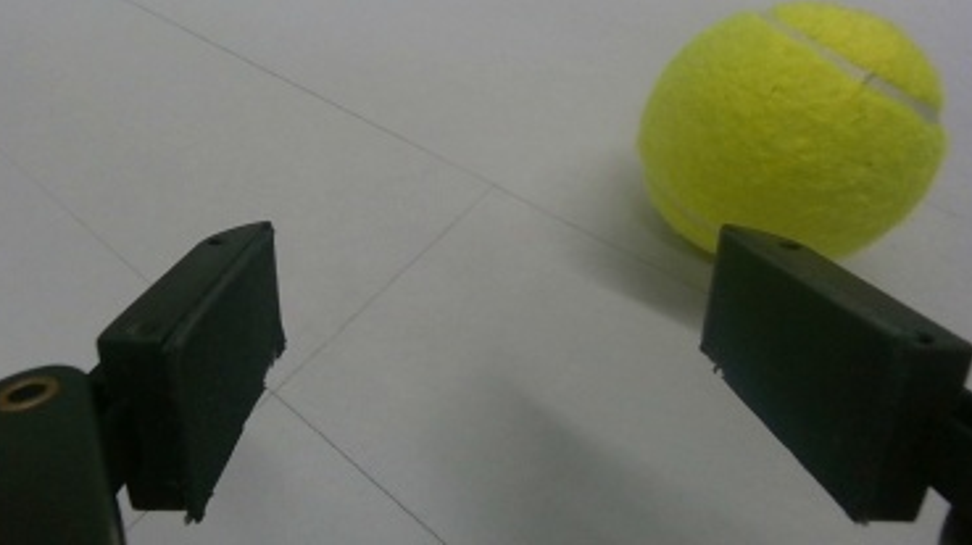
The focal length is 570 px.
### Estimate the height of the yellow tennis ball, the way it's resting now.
I'd say 6.7 cm.

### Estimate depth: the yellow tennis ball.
It's 11.8 cm away.

